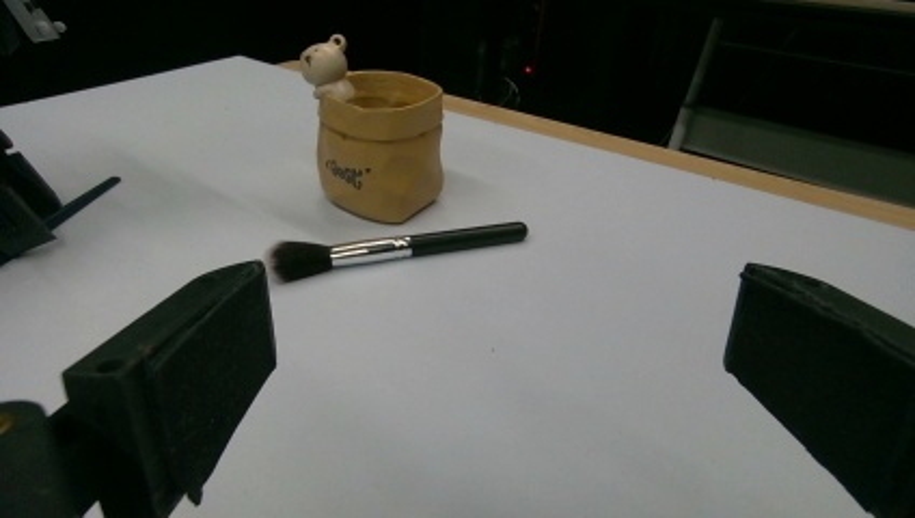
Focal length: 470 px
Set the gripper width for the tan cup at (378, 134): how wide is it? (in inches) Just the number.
3.0

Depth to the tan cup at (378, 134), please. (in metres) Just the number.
0.267

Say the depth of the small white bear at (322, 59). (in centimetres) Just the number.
26.5

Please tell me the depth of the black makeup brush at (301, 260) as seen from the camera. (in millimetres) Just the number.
251

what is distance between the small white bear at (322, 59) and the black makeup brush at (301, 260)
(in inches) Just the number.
4.5

